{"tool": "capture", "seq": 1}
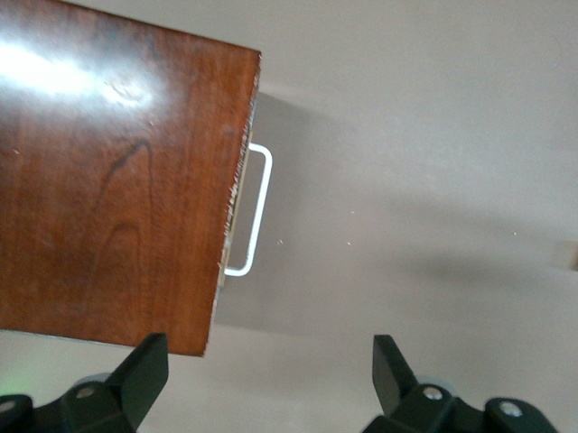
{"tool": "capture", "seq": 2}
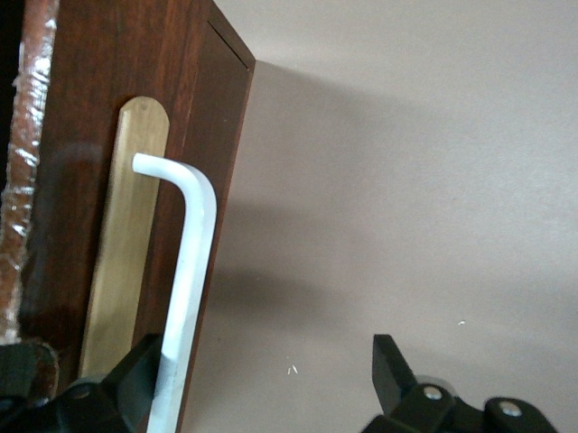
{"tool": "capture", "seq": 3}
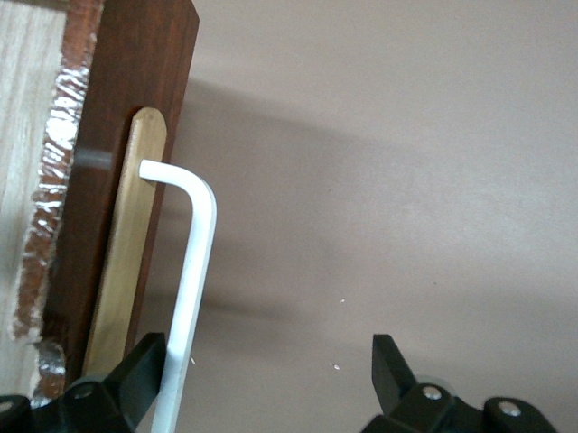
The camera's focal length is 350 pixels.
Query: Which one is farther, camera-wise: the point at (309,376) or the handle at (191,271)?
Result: The point at (309,376)
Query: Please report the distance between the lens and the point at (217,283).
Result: Roughly 291 mm
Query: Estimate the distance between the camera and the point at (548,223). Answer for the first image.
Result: Roughly 652 mm
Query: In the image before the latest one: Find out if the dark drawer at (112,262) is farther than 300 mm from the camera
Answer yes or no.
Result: No
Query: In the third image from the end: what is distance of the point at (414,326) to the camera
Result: Roughly 658 mm
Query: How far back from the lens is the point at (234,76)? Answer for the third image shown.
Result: Roughly 290 mm
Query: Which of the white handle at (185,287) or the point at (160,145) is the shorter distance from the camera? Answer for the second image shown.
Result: The white handle at (185,287)
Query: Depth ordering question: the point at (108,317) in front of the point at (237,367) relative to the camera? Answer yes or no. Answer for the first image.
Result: Yes
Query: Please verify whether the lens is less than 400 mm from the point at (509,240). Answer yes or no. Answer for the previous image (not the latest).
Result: Yes
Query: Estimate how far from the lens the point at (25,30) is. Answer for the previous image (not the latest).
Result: Roughly 105 mm
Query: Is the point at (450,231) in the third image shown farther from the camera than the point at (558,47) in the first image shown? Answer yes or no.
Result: No
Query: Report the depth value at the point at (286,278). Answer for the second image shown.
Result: Roughly 283 mm
